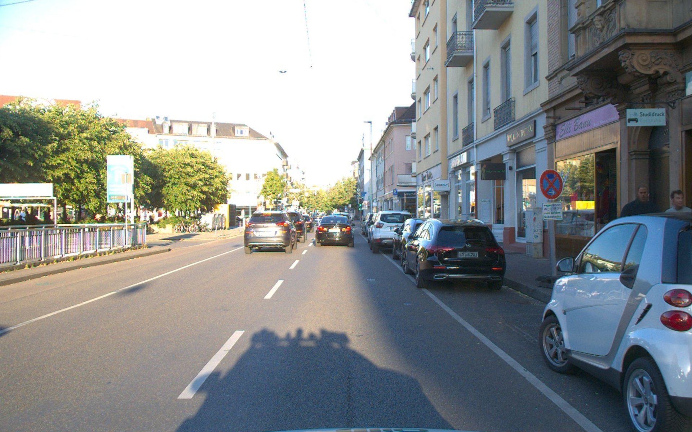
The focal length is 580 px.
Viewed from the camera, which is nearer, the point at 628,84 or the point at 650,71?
the point at 650,71

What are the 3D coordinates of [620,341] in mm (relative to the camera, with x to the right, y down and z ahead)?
(2095, 957, 4540)

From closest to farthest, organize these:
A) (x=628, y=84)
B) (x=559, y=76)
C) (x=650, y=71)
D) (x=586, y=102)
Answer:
(x=650, y=71), (x=628, y=84), (x=586, y=102), (x=559, y=76)

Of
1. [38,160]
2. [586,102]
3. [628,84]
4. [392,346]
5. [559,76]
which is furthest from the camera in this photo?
[38,160]

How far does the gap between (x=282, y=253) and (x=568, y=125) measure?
11927 mm

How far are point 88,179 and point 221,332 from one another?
31.2 meters

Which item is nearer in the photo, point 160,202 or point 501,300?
point 501,300

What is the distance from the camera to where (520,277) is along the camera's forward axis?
13.2m

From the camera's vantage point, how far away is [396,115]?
226 ft

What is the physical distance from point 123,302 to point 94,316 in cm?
154

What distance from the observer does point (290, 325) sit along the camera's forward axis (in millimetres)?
8275

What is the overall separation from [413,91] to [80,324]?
41580 mm

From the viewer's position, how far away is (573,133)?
15754mm

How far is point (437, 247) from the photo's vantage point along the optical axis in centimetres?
1190

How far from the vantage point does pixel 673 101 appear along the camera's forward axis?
10886 mm

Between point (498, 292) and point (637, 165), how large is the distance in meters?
4.10

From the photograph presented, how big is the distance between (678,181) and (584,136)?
4.38 meters

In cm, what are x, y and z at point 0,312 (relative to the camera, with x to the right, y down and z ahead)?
(-594, 161, 983)

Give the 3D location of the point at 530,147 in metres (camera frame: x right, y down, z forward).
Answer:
(6.18, -2.15, 20.15)

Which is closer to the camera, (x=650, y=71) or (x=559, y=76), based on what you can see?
(x=650, y=71)

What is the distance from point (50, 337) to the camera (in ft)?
24.6

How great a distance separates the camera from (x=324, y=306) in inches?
400

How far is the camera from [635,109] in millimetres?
10932
